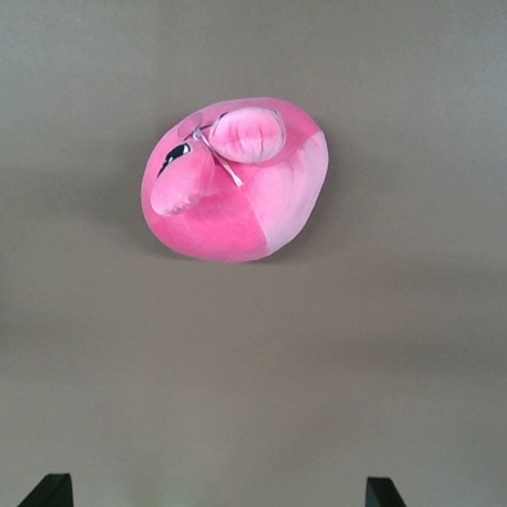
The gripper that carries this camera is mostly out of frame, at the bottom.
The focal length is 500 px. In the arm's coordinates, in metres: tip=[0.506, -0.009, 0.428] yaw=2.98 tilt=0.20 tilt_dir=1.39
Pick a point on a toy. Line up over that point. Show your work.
Toy: pixel (233, 176)
Going straight down, the gripper lands at: (245, 245)
Error right in the picture: about -0.005 m
Error up in the picture: about 0.085 m
Picture right, in the arm's axes = (cos(yaw), sin(yaw)) = (cos(2.98), sin(2.98)) = (-0.987, 0.161)
Picture up, in the arm's axes = (-sin(yaw), cos(yaw)) = (-0.161, -0.987)
Move = error right * picture right + error up * picture up = -0.005 * (-0.987, 0.161) + 0.085 * (-0.161, -0.987) = (-0.009, -0.085) m
Goal = tip + move = (0.506, -0.009) + (-0.009, -0.085) = (0.497, -0.094) m
Distance to move = sqrt((-0.009)^2 + (-0.085)^2) = 0.085 m
Already lined up (within 0.02 m)? 0.085 >= 0.02, so no
